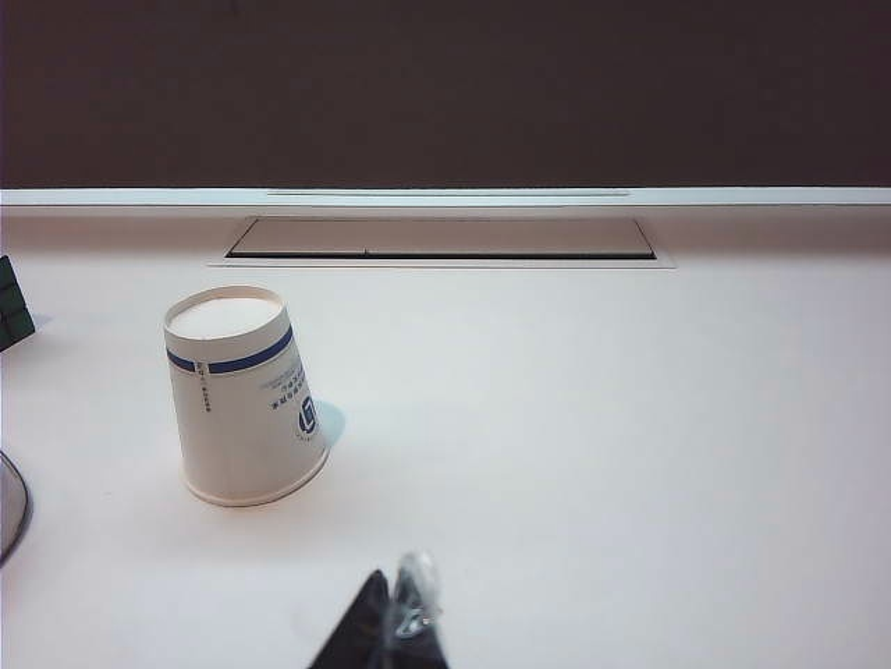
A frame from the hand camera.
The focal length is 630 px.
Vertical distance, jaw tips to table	14 centimeters
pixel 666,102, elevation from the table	10 centimeters
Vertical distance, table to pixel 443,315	0 centimeters
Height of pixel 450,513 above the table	0 centimeters
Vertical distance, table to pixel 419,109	10 centimeters
